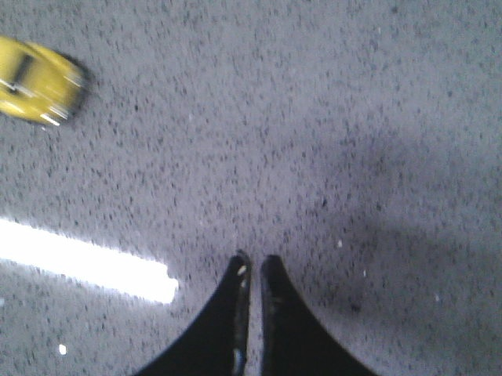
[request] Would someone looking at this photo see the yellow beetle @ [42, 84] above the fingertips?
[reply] Yes.
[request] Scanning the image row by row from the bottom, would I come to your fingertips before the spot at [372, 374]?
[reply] No.
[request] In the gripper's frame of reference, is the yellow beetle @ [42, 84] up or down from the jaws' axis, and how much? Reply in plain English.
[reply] The up/down move of the end effector in its own frame that lines it up with the yellow beetle @ [42, 84] is 4.4 centimeters up.
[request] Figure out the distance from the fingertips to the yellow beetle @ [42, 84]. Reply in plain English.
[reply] The distance from the fingertips to the yellow beetle @ [42, 84] is 18.5 centimeters.
